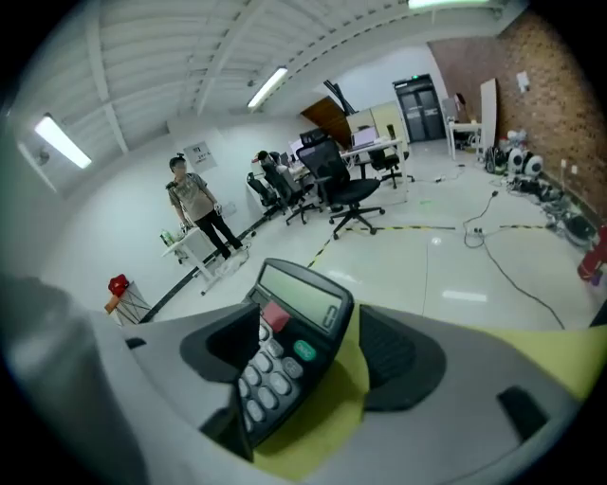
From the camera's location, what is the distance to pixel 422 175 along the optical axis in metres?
1.983

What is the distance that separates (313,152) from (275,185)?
0.860m

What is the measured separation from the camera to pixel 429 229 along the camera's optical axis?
1.044 meters

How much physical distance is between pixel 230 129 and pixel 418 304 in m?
4.266

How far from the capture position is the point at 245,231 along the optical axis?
3031mm

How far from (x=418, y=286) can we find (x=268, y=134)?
4.536 metres

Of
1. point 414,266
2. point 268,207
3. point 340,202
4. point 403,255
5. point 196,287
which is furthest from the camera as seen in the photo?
point 268,207

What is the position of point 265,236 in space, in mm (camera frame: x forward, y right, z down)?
(2497, -723, -59)

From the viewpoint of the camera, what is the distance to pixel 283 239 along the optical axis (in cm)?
209.8

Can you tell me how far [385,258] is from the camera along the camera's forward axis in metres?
1.043

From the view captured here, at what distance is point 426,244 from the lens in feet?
3.101

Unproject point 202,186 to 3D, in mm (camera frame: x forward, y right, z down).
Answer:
(1682, -1444, -752)

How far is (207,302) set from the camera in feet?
4.911

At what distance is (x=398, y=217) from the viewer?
136.8 cm

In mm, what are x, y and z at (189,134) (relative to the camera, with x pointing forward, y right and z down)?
(1960, -2297, -2091)

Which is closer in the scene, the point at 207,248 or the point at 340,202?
the point at 340,202

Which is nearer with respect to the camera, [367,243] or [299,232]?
[367,243]

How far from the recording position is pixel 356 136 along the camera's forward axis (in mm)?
1649

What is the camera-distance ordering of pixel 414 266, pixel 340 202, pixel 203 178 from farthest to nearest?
pixel 203 178
pixel 340 202
pixel 414 266

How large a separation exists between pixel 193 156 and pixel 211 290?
248.4 cm

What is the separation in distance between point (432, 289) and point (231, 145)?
399.0 centimetres

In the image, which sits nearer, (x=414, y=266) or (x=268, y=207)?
(x=414, y=266)

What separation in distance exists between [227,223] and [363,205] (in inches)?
101.23
